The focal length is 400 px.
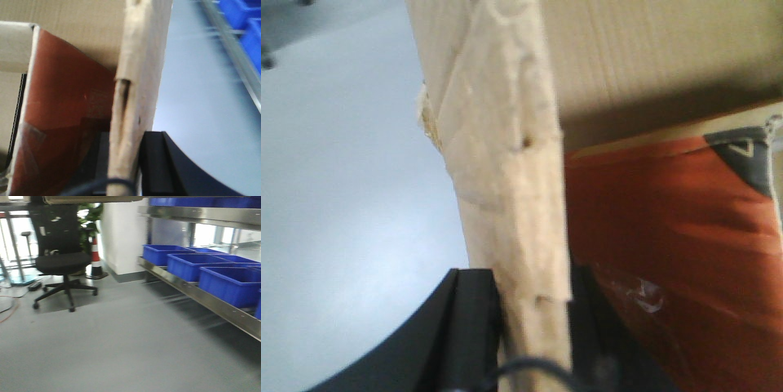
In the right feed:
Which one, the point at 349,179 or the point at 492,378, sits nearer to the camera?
the point at 492,378

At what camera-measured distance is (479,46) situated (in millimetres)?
96

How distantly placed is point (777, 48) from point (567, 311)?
11.45 inches

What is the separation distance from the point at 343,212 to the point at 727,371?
98.1 cm

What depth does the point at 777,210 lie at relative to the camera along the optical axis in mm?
161

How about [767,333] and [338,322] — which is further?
[338,322]

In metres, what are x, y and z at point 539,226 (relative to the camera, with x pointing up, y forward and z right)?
(-0.010, 0.084, 0.006)

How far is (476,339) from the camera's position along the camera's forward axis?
0.084 metres

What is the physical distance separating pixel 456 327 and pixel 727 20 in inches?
11.67

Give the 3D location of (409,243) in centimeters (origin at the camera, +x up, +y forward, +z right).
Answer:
(-16.6, 103.1, -26.6)

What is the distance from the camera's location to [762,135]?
153mm

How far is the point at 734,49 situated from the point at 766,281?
0.618 ft

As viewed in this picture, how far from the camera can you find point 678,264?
225 millimetres

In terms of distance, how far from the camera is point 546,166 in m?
0.080

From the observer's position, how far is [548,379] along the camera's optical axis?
0.079m

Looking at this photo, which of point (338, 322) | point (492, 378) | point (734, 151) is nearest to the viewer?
point (492, 378)

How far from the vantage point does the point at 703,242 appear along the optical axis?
197 millimetres

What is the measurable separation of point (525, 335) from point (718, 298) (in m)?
0.156

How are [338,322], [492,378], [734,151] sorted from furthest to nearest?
[338,322] > [734,151] > [492,378]

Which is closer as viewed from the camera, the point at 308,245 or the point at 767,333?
the point at 767,333

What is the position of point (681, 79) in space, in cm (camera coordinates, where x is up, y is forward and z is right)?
(7.0, 28.5, 11.9)

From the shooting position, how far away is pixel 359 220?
1.029 meters

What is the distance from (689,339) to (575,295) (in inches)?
6.95
